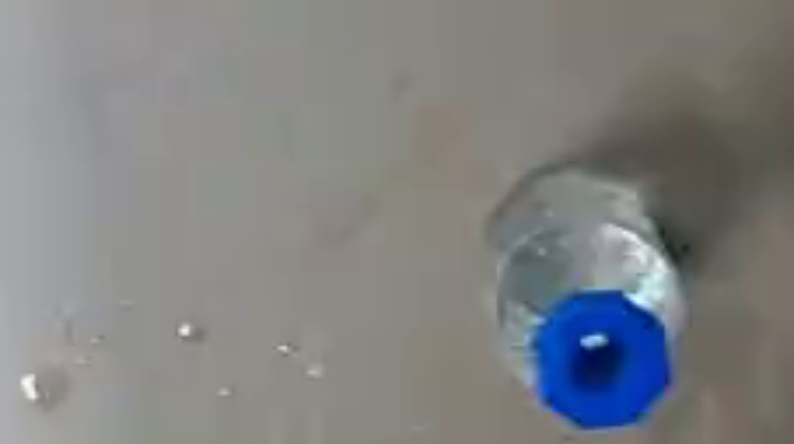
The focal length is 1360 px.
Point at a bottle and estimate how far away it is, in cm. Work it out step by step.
Pixel: (585, 270)
Opposite edges: (493, 305), (681, 288)
Size in the image = √((681 − 493)² + (305 − 288)²) = 189 px
Physical size ≈ 5.4 cm
Depth = focal length × physical size / size in the image = 1360 × 5.4 / 189 = 38.9 cm
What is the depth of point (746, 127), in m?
0.44
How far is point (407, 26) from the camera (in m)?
0.43
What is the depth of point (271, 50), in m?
0.44
